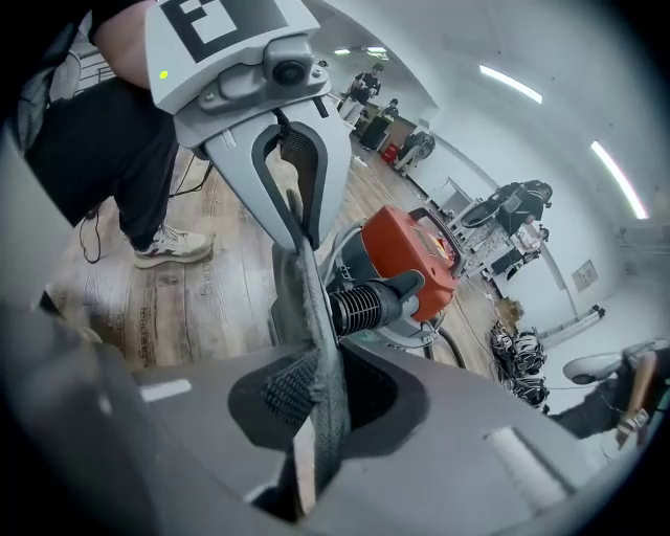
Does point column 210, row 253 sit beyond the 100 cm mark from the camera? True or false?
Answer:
false
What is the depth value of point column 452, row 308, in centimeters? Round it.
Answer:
Roughly 112 cm from the viewpoint.
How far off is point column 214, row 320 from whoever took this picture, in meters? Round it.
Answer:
About 0.38 m from the camera.
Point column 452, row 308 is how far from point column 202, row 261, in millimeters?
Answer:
Around 1637 mm, point to point.
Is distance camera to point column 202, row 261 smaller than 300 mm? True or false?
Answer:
false
